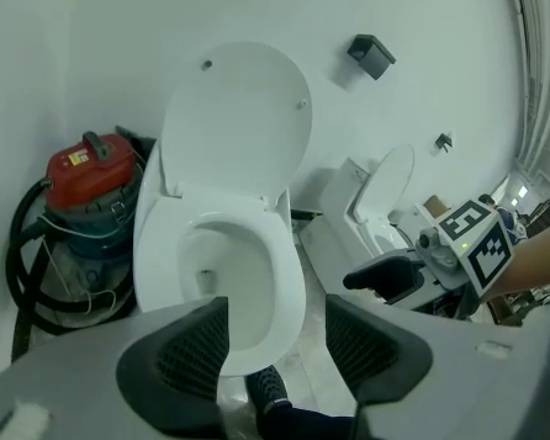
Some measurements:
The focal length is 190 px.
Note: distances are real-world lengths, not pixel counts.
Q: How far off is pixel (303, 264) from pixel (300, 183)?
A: About 483 mm, straight-line.
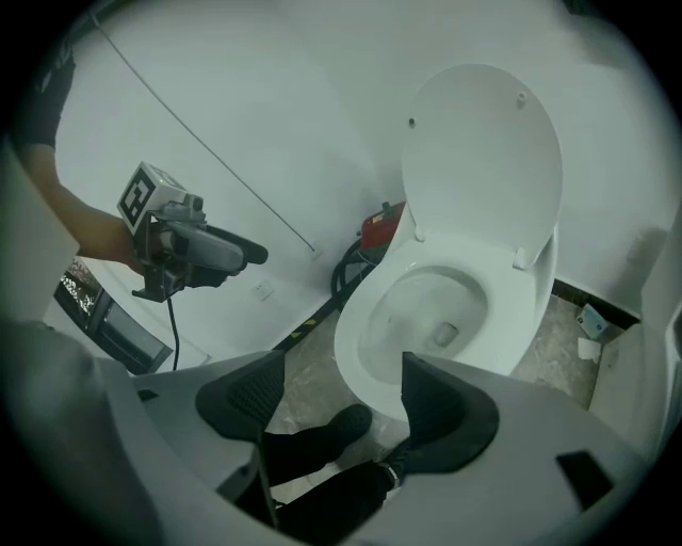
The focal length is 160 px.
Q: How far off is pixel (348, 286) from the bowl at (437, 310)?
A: About 554 mm, straight-line.
